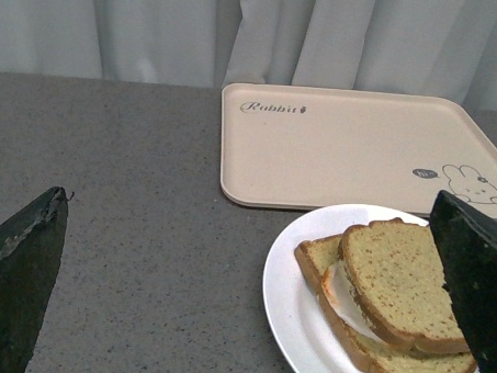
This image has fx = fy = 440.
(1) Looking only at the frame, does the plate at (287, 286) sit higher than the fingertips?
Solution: No.
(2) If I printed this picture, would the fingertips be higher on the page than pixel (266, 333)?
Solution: Yes.
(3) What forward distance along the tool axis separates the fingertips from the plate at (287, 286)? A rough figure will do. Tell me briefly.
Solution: 18cm from the fingertips.
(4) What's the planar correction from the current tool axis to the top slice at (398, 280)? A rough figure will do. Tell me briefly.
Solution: Move the gripper 14cm right and 21cm down.
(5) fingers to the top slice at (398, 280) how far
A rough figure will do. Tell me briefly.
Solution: It's 29cm.
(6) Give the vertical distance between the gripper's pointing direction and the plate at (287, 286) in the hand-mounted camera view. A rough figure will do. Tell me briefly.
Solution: Nudge it 24cm down.
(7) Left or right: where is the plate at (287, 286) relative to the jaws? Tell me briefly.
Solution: My answer: right.
